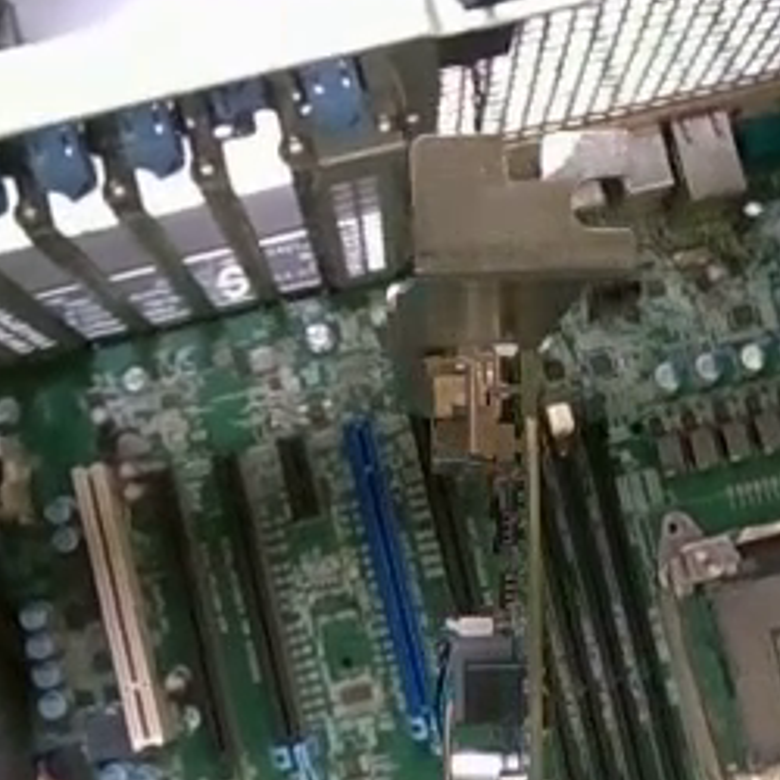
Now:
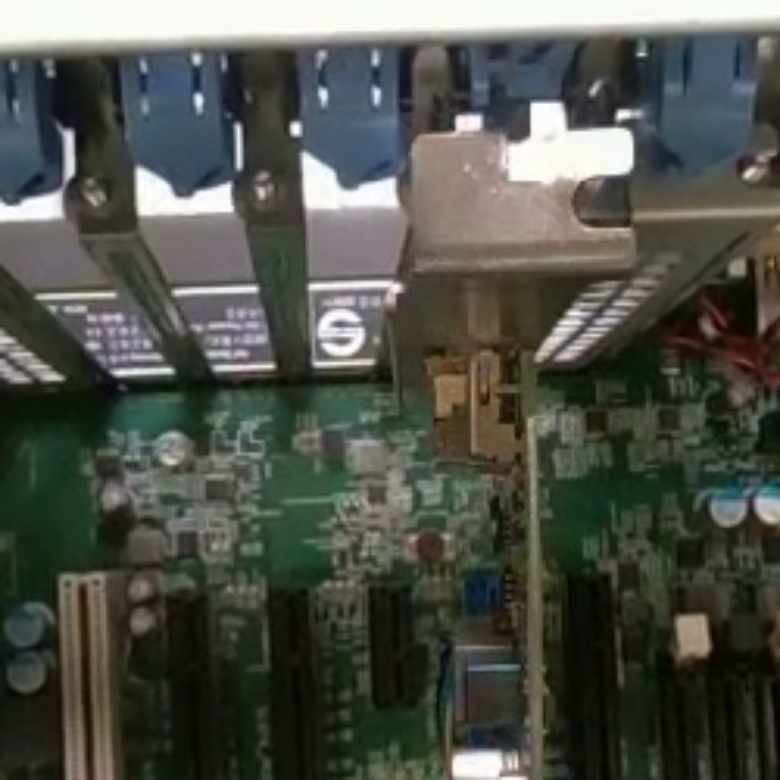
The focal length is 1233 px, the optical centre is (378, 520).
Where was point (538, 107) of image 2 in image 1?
[258, 114]
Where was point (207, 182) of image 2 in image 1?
[85, 191]
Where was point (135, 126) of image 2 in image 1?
[39, 169]
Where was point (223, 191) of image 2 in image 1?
[96, 195]
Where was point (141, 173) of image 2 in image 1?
[51, 194]
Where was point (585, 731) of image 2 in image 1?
[441, 515]
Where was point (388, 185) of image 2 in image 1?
[183, 175]
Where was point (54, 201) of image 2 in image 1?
[9, 219]
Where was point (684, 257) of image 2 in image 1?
[378, 178]
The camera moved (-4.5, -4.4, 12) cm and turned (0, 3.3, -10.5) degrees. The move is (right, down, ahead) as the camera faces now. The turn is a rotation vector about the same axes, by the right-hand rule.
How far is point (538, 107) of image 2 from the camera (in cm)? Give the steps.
Same point in image 1: (258, 114)
Lens distortion: small
Without the rotation = (258, 114) rotated by (0, -3.3, 10.5) degrees = (263, 90)
Parallax in x = 263 - 538 = -275 px
Pixels from centre = 263 - 378 = -115 px
Depth = (focal length * move right - pixels from centre * move ahead) / parallax = (1233 * (-4.5) - (-115) * 12) / (-275) = (-5548.5 - (-1380)) / (-275) = -4168.5 / (-275) = 15.2 cm
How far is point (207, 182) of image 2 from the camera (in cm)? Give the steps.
Same point in image 1: (85, 191)
Lens distortion: small
Without the rotation = (85, 191) rotated by (0, -3.3, 10.5) degrees = (76, 131)
Parallax in x = 76 - 207 = -131 px
Pixels from centre = 76 - 378 = -302 px
Depth = (focal length * move right - pixels from centre * move ahead) / parallax = (1233 * (-4.5) - (-302) * 12) / (-131) = (-5548.5 - (-3624)) / (-131) = -1924.5 / (-131) = 14.7 cm
